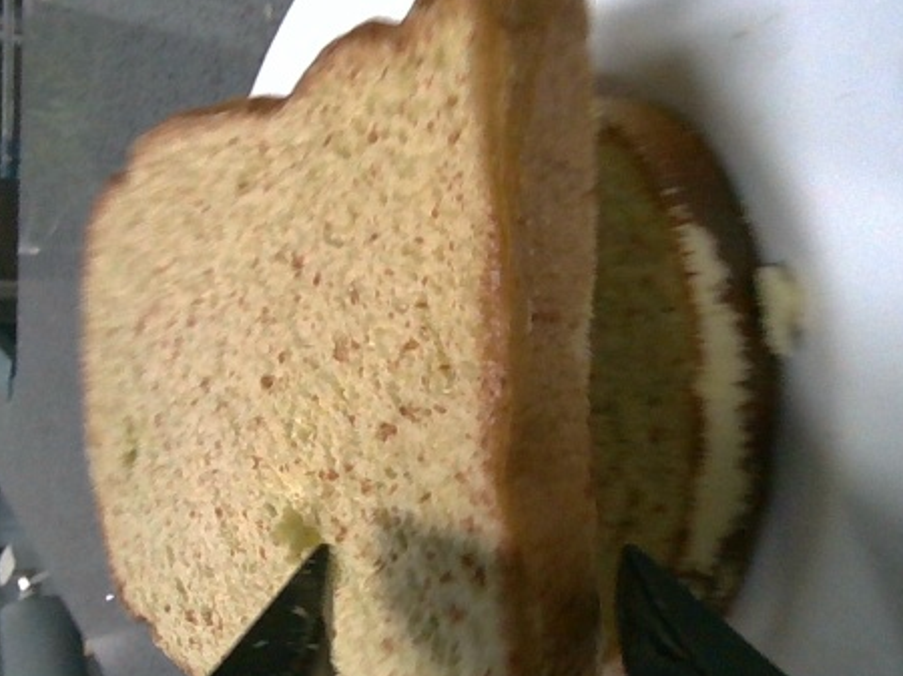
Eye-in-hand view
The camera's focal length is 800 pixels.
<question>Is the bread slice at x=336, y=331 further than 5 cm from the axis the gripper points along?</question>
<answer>No</answer>
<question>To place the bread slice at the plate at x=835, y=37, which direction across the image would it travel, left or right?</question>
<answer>Right</answer>
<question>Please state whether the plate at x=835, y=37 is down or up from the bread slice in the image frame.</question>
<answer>Up</answer>
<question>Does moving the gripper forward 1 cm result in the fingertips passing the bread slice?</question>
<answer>No</answer>
